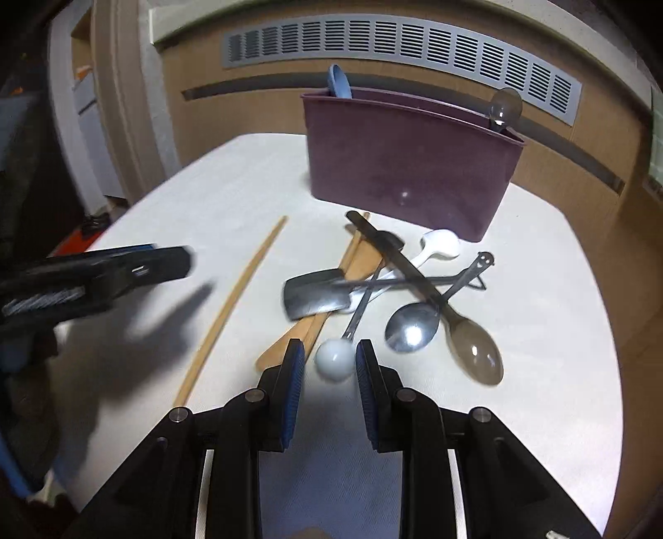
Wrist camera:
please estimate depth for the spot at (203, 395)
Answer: Depth: 0.12 m.
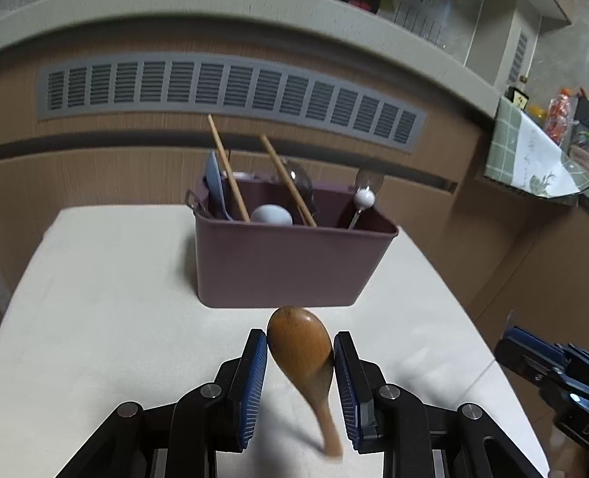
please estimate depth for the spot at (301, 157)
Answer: Depth: 0.41 m.
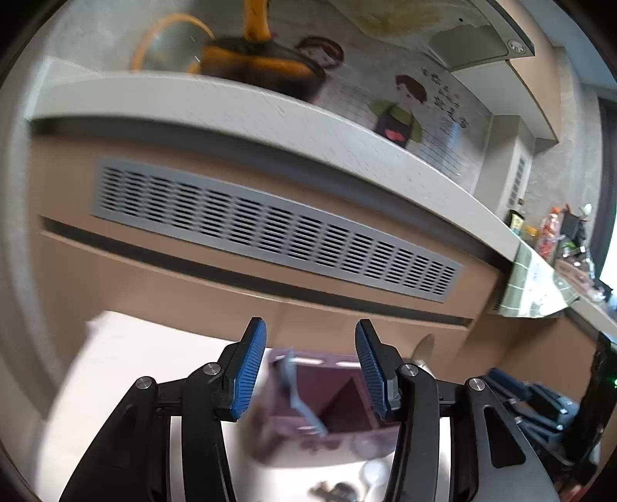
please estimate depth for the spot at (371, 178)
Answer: Depth: 0.25 m.
